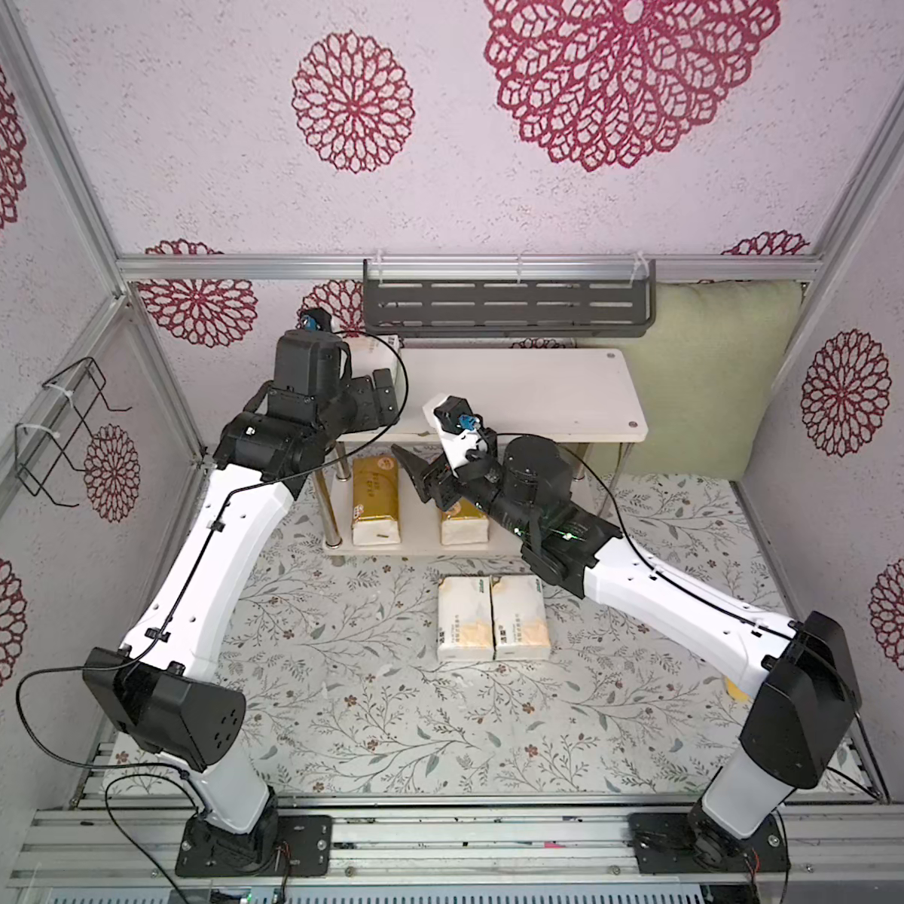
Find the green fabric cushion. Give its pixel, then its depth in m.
(699, 378), 1.001 m
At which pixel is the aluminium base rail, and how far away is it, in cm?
(117, 849), 75.5 cm
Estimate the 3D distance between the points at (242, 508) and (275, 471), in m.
0.042
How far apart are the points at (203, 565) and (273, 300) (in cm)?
69.9
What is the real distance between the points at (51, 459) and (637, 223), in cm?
96.5
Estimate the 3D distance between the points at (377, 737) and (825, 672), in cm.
59.6
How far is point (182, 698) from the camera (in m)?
0.417
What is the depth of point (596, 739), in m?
0.847
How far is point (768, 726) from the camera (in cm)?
46.5
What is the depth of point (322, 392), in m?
0.560
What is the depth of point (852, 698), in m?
0.489
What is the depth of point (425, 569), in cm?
104.0
